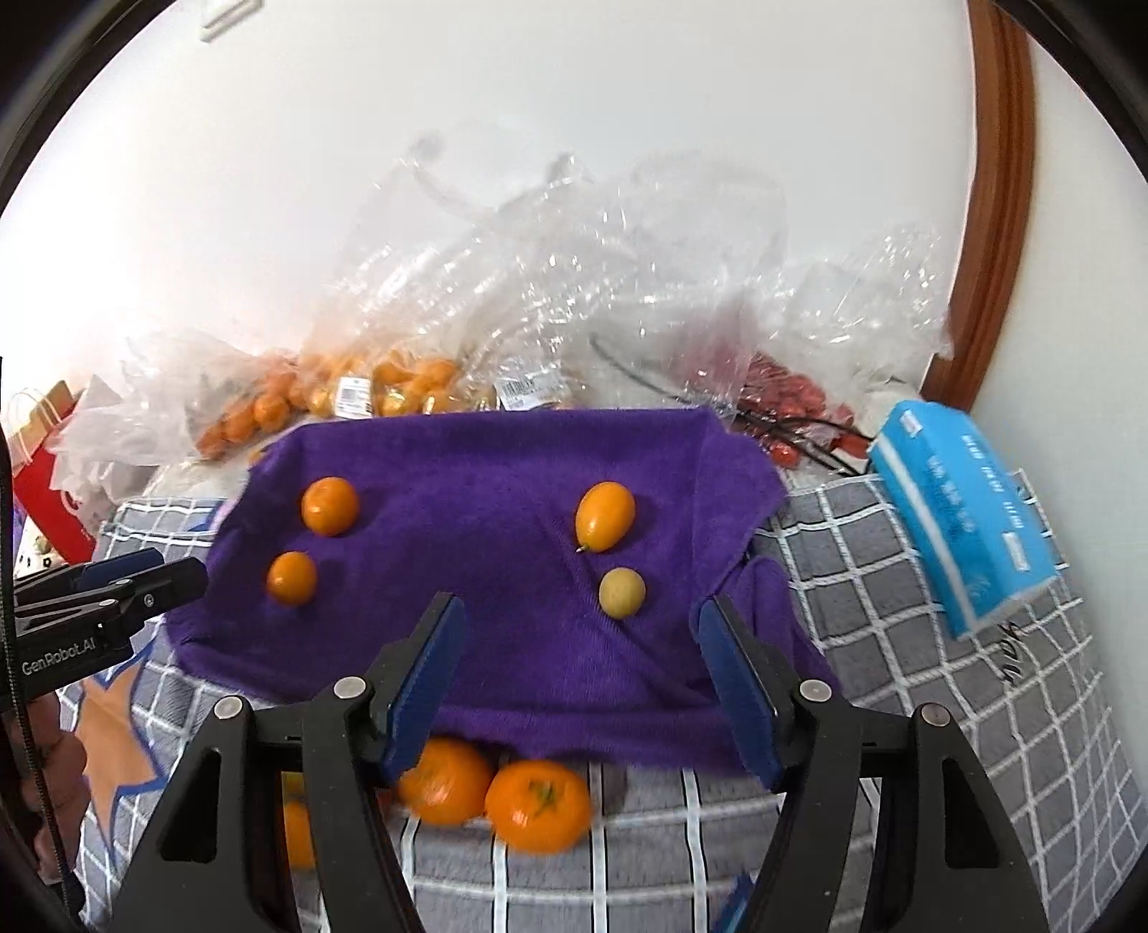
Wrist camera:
> With pixel x growing to the right, is the x of the small pale yellow round fruit located at [619, 591] minus the x of the blue packet located at [934, 435] positive or negative?
negative
> Which side of the small pale yellow round fruit located at [619, 591] would I tap, left or right as seen in the image, to move it closer to the blue packet located at [934, 435]?
left
> Suppose the image is rotated 180 degrees. Which of the small pale yellow round fruit located at [619, 591] or the blue packet located at [934, 435] would end up nearer the top edge?
the small pale yellow round fruit
